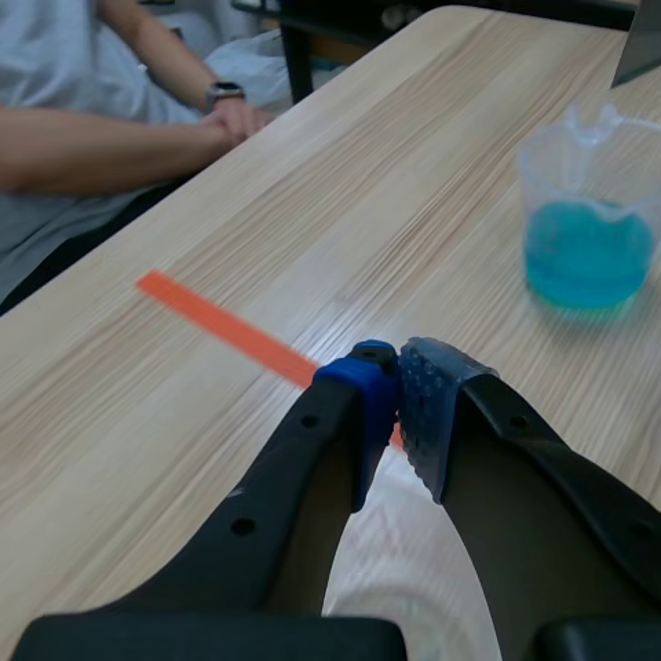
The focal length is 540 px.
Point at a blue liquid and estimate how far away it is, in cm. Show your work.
Position in the image: (585, 260)
Endpoints: (525, 245), (647, 269)
Apparent span = √((647 - 525)² + (269 - 245)²) = 124 px
True span ≈ 7.3 cm
Depth = focal length × true span / apparent span = 540 × 7.3 / 124 = 31.8 cm
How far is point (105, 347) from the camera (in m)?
0.366
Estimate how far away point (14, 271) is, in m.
0.643
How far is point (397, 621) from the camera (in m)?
0.245
